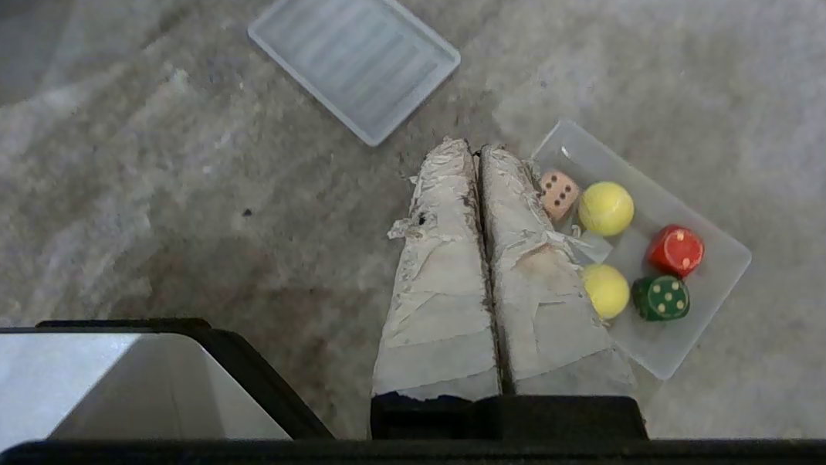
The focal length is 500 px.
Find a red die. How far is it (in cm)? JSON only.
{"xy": [675, 253], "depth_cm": 57.0}
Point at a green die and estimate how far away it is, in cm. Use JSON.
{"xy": [661, 297], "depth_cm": 55.8}
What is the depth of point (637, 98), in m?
0.674
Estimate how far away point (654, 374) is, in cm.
57.6
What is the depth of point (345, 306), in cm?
63.0
